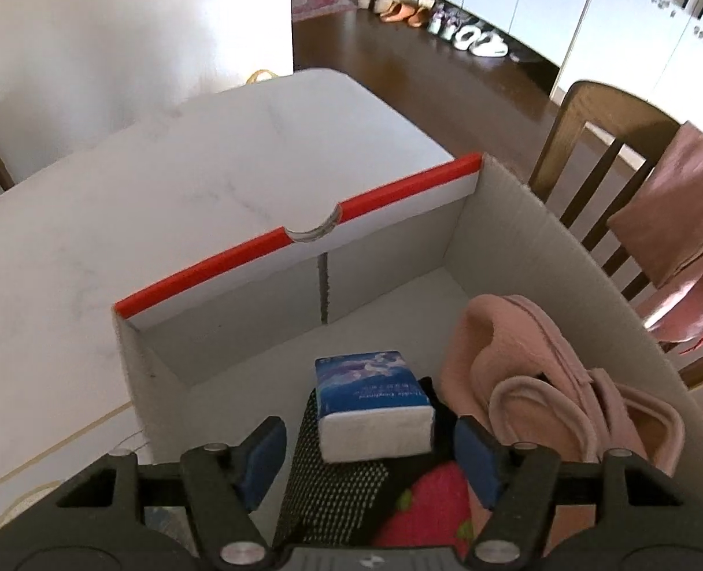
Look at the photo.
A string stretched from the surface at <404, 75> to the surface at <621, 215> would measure 155.2 cm.
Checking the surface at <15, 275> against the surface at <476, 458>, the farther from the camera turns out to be the surface at <15, 275>.
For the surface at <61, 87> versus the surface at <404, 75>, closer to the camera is the surface at <61, 87>.
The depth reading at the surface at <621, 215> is 52.4 cm.
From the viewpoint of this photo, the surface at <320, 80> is 44.1 cm away.
